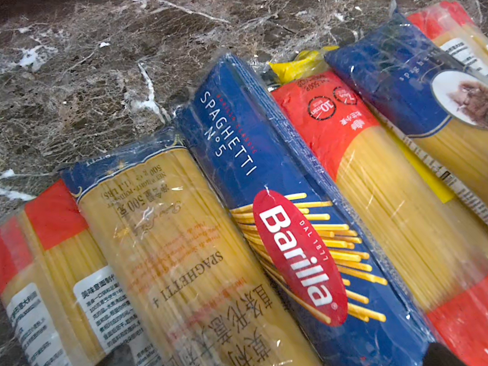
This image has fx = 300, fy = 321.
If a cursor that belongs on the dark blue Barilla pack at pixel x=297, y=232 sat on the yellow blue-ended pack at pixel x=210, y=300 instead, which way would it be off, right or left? Left.
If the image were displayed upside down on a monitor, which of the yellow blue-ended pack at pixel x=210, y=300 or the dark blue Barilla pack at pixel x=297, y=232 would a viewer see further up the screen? The yellow blue-ended pack.
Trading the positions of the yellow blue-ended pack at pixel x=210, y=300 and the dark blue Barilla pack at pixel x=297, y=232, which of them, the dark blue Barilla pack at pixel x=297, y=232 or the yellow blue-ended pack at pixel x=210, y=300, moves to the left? The dark blue Barilla pack.
